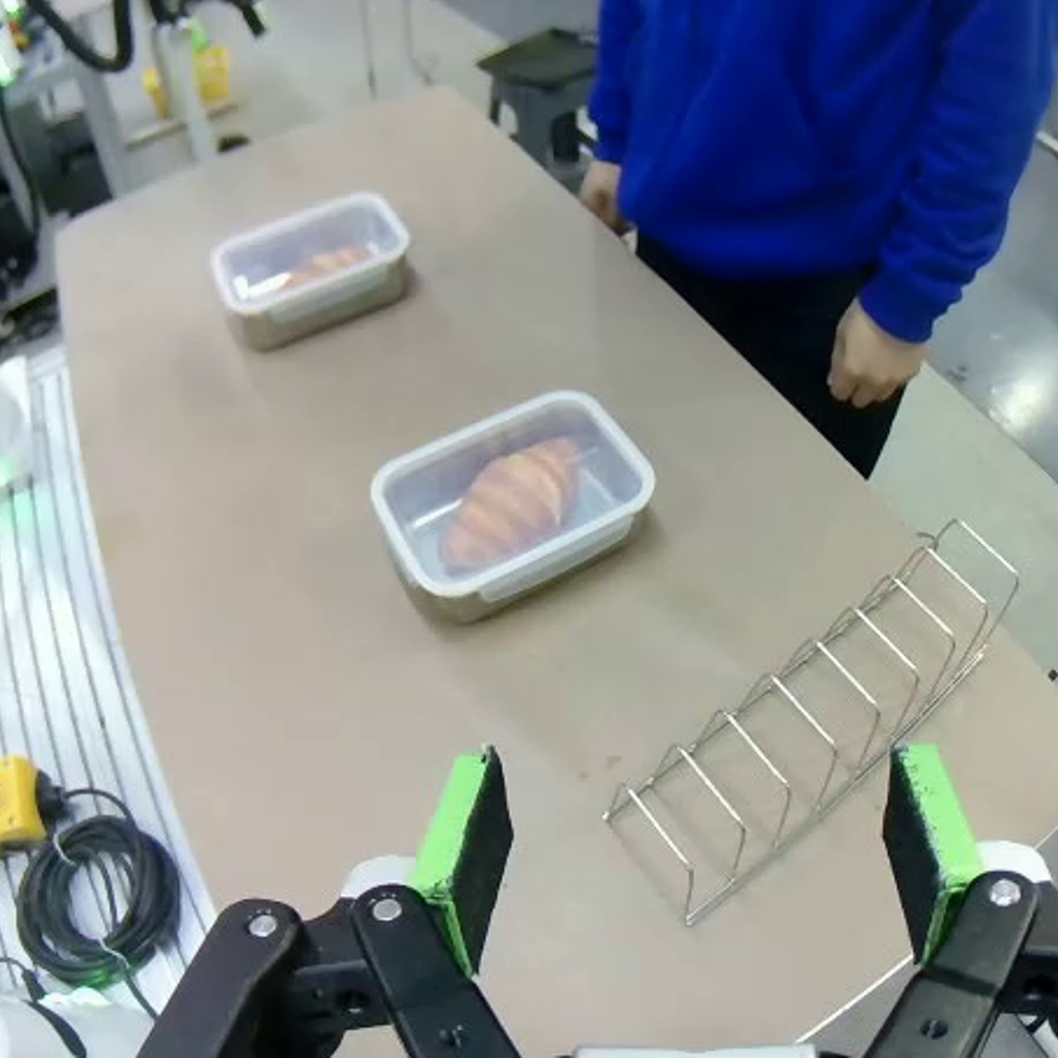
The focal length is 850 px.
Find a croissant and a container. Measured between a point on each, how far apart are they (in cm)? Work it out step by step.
Croissant: at (517, 503), depth ≈ 66.3 cm
Container: at (419, 486), depth ≈ 64.0 cm
Difference across the image ≈ 7.5 cm
Depth difference = 66.3 - 64.0 = 2.3 cm
Straight-line distance = √(difference across the image² + depth difference²) = √(7.5² + 2.3²) = 7.8 cm
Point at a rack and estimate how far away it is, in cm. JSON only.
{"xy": [729, 795], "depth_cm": 53.6}
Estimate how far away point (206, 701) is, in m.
0.553
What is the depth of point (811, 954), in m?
0.473
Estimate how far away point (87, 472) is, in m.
0.668
